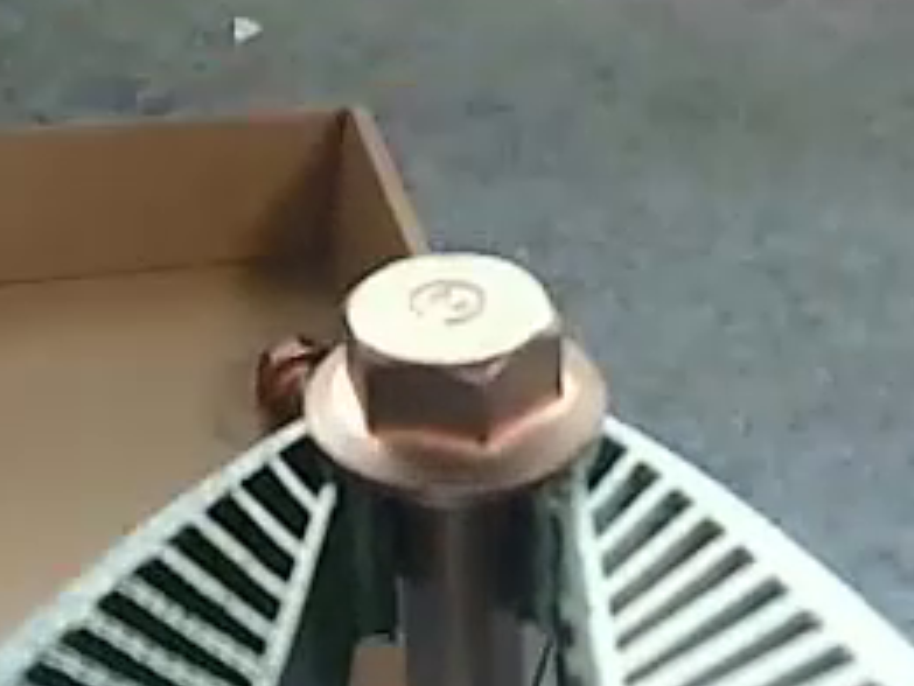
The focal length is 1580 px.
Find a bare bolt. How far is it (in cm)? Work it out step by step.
Location: (453, 330)
Edges: (348, 351), (562, 351)
Apparent size = 562 - 348 = 214 px
Actual size ≈ 1.6 cm
Distance from the camera = focal length · actual size / apparent size = 1580 · 1.6 / 214 = 11.8 cm
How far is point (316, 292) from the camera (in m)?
0.413
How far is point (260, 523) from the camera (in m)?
0.112
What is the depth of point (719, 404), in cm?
40.9
